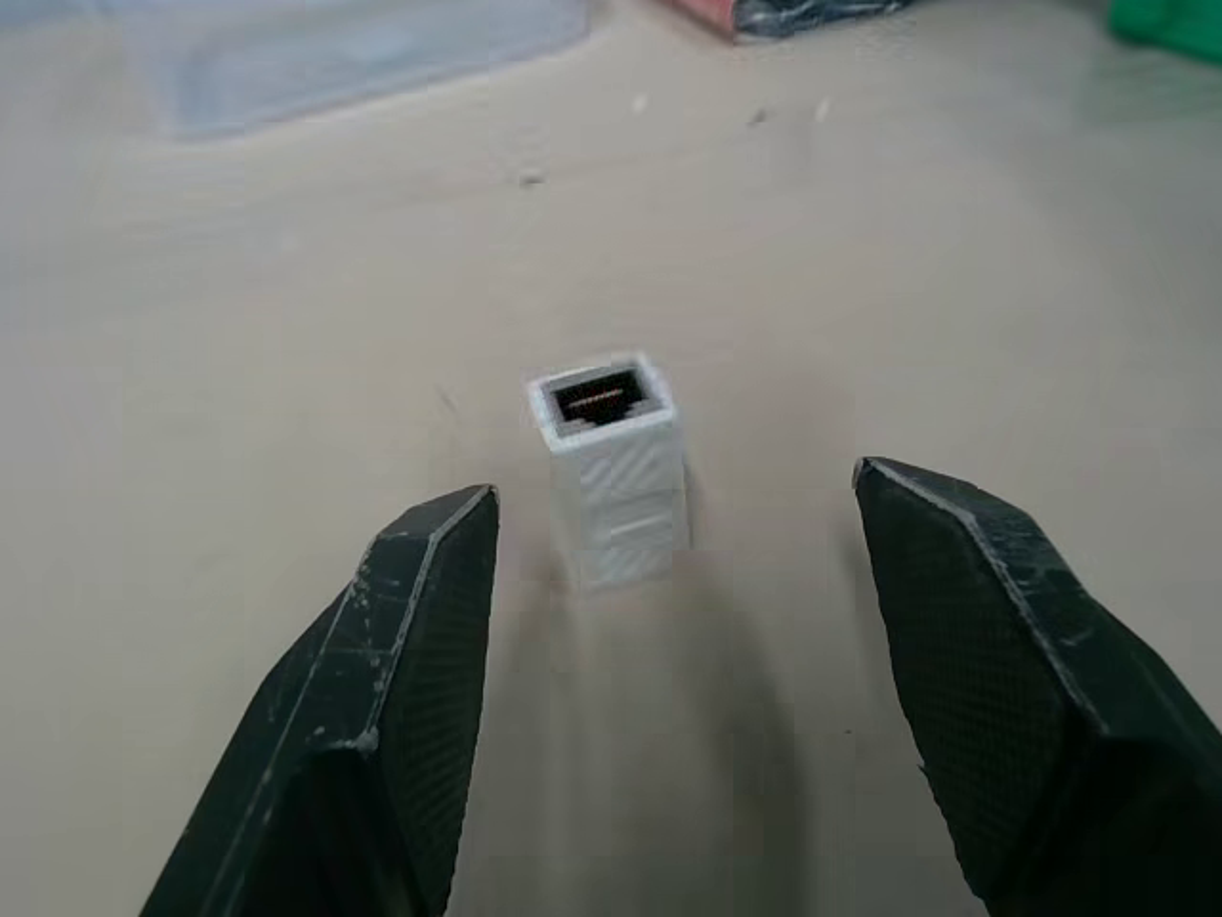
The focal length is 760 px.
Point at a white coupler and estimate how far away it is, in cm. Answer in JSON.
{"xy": [611, 476], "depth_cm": 10.8}
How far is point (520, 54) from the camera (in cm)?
31.3
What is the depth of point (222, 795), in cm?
5.7
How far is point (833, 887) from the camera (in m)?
0.087
